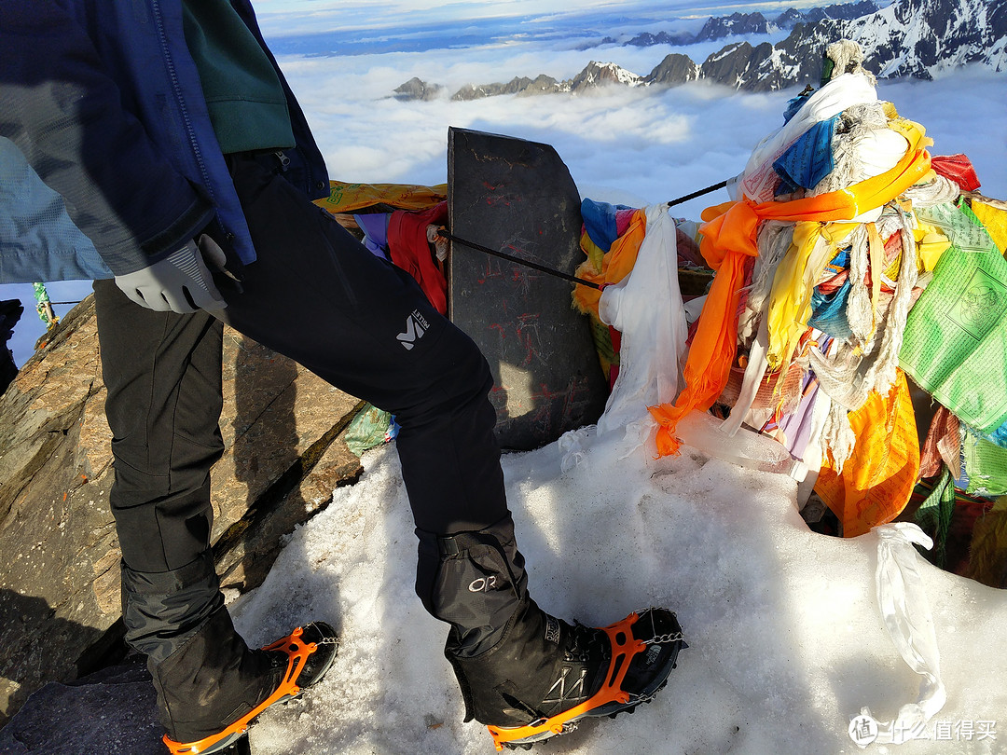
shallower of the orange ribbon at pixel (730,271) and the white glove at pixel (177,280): The white glove.
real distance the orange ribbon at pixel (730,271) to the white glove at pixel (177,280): 90.8 centimetres.
